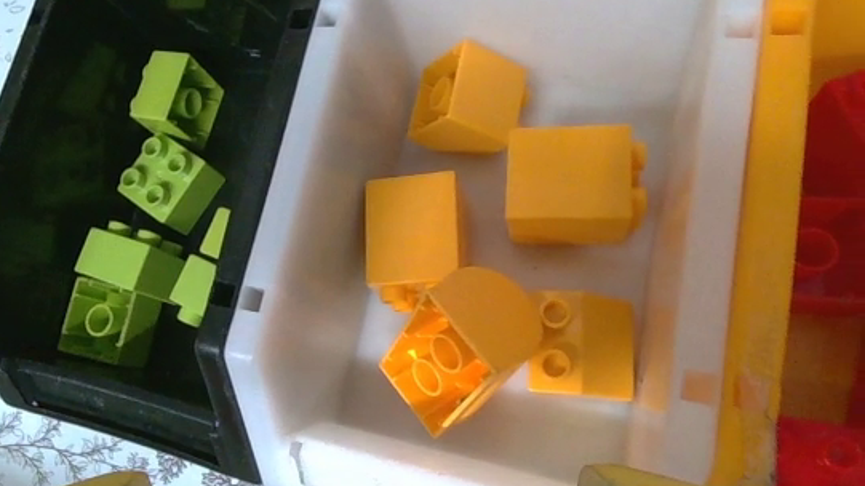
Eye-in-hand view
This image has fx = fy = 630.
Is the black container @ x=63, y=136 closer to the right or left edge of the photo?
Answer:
left
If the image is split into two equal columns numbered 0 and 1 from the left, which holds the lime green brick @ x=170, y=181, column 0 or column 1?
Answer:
column 0
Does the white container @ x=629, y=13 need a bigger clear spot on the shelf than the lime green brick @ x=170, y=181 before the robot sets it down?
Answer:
yes
